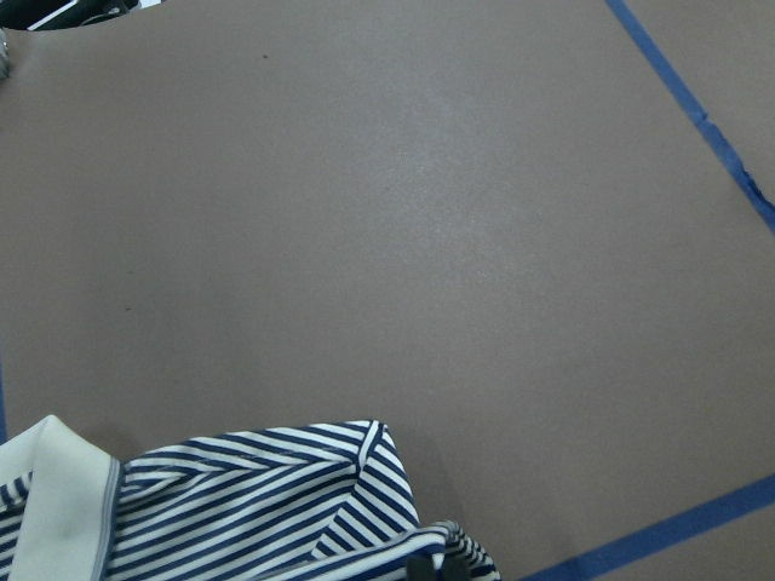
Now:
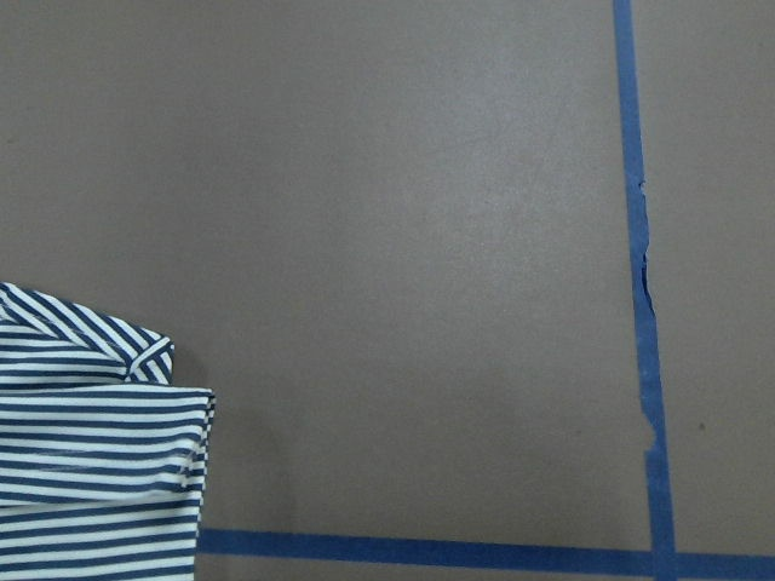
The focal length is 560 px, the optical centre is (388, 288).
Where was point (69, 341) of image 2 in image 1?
[284, 465]
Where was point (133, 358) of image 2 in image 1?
[357, 453]
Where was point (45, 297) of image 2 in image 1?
[238, 434]
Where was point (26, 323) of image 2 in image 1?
[233, 467]
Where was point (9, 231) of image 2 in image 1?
[168, 391]
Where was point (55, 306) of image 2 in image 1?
[251, 439]
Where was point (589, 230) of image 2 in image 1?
[686, 171]
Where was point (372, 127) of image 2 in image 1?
[452, 164]
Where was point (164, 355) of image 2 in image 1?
[384, 436]
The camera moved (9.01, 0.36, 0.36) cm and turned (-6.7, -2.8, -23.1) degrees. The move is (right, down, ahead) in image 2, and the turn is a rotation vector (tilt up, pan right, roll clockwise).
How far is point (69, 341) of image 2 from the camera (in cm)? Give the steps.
Same point in image 1: (284, 465)
Lens distortion: small
Without the rotation = (284, 465) rotated by (6.7, 2.8, 23.1) degrees = (268, 348)
Disparity in x = 268 - 69 = 199 px
Pixels from centre = 268 - 388 = -120 px
Depth = (focal length · move right - pixels from centre · move ahead) / disparity = (560 · 9.01 - (-120) · 0.36) / 199 = (5045.6 - (-43.2)) / 199 = 5088.8 / 199 = 25.6 cm
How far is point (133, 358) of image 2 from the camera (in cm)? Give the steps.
Same point in image 1: (357, 453)
Lens distortion: small
Without the rotation = (357, 453) rotated by (6.7, 2.8, 23.1) degrees = (337, 366)
Disparity in x = 337 - 133 = 204 px
Pixels from centre = 337 - 388 = -51 px
Depth = (focal length · move right - pixels from centre · move ahead) / disparity = (560 · 9.01 - (-51) · 0.36) / 204 = (5045.6 - (-18.36)) / 204 = 5063.96 / 204 = 24.8 cm
